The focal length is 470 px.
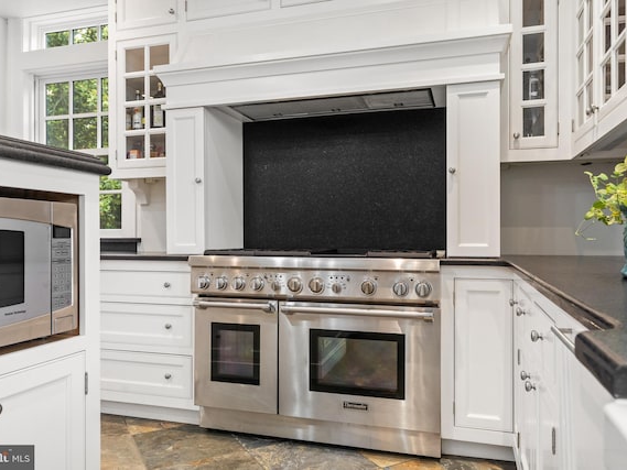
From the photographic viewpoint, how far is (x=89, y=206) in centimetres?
125

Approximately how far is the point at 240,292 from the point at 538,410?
1.49 meters

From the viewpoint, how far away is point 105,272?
2.70 metres

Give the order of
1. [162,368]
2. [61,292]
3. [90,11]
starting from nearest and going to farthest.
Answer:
[61,292]
[162,368]
[90,11]

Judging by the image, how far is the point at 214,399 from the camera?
2477mm

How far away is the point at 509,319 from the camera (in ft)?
7.00

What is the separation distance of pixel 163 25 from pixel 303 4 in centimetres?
94

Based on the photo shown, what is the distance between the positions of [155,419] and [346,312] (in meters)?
1.33

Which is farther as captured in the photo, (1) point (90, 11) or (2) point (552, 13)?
(1) point (90, 11)

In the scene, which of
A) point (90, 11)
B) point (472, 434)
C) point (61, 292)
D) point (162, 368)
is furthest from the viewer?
point (90, 11)

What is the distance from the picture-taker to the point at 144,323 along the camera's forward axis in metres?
2.65

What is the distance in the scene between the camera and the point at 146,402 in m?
2.64

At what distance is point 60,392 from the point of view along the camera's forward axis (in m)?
1.15

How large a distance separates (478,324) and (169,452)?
1.60 m

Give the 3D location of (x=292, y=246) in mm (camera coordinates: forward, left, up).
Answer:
(3015, 135, -71)

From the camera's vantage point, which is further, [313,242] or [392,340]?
[313,242]

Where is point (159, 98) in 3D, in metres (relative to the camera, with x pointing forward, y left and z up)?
(2.99, 0.98, 0.87)

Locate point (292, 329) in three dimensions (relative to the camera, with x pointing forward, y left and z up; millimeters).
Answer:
(2347, 105, -472)

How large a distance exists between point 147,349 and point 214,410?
1.69 feet

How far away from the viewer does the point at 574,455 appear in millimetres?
929

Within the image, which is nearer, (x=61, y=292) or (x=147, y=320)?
(x=61, y=292)

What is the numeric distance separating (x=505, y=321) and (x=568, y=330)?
3.92 ft

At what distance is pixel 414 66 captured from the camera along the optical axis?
91.5 inches
